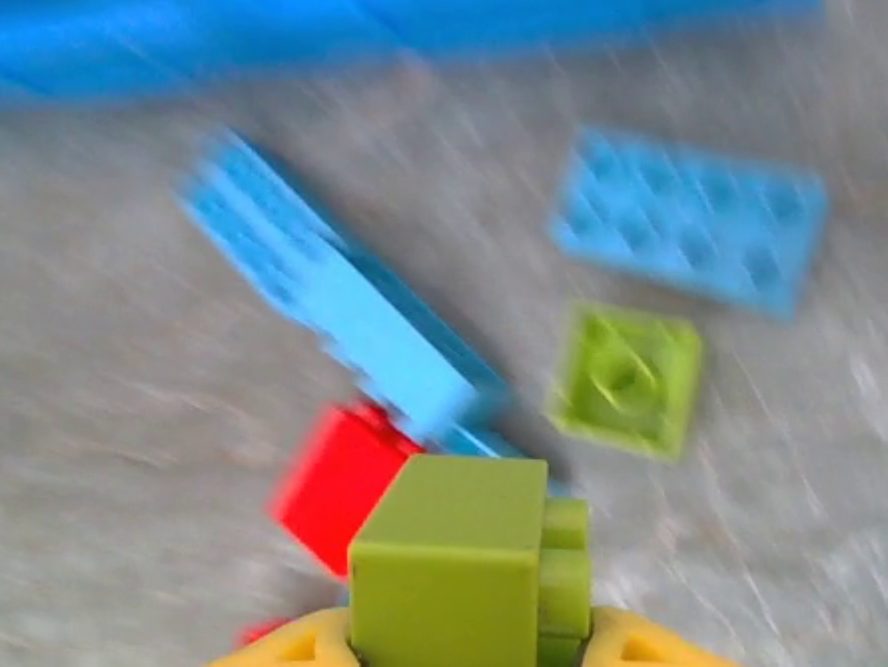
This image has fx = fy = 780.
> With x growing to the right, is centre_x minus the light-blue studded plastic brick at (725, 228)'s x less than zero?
yes
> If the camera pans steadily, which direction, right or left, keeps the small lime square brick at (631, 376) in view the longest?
right
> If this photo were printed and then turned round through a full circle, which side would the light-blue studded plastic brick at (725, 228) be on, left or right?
right
